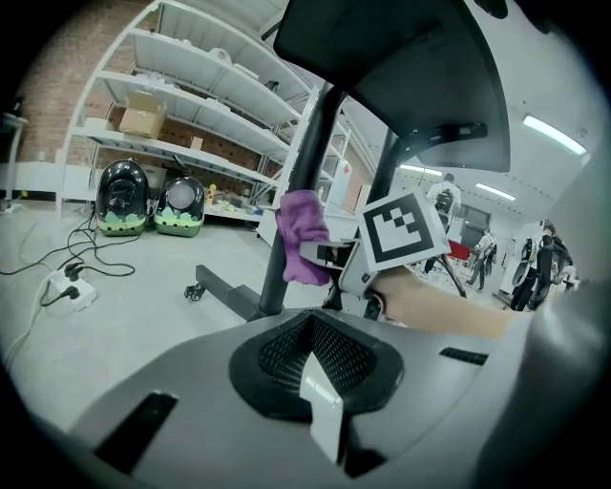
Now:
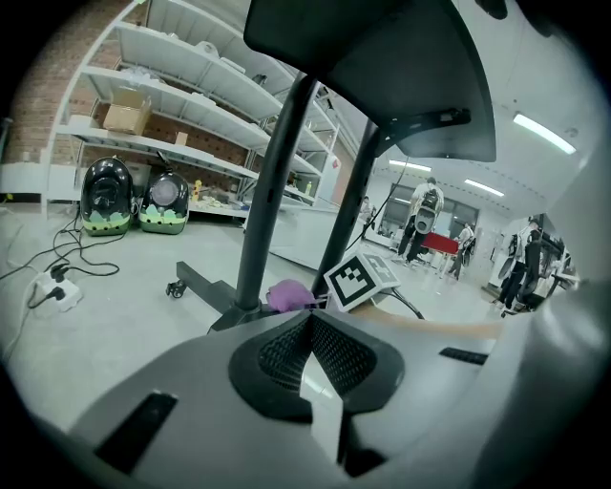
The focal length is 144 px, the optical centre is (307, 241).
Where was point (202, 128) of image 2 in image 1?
[217, 133]
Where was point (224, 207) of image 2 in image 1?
[238, 211]
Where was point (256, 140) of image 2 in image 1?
[269, 146]
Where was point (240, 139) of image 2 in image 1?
[253, 145]
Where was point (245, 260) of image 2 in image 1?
[273, 266]
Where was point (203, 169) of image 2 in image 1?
[218, 173]
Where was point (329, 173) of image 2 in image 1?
[341, 178]
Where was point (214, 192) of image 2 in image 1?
[228, 196]
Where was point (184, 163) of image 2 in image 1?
[199, 167]
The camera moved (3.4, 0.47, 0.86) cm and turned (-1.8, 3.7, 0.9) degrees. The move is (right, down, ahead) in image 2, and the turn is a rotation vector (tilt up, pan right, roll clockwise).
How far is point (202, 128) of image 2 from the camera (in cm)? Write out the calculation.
Match in image 1: (217, 133)
Lens distortion: too large to triangulate
Depth ~ 116.0 cm
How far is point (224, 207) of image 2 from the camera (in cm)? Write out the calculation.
Match in image 1: (238, 211)
Lens distortion: too large to triangulate
Depth ~ 131.4 cm
